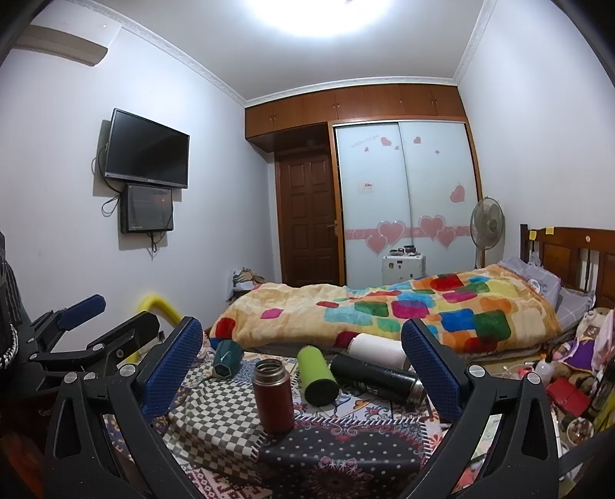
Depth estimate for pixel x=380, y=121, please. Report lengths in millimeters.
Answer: 2106 mm from the camera.
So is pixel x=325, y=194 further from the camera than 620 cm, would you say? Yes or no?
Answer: No
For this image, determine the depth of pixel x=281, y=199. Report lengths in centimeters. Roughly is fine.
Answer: Roughly 320 cm from the viewpoint.
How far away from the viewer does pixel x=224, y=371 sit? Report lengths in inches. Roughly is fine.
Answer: Its depth is about 19 in.
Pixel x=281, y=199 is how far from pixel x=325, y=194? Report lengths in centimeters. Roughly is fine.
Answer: The distance is about 61 cm.
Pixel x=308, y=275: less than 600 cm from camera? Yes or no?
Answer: Yes
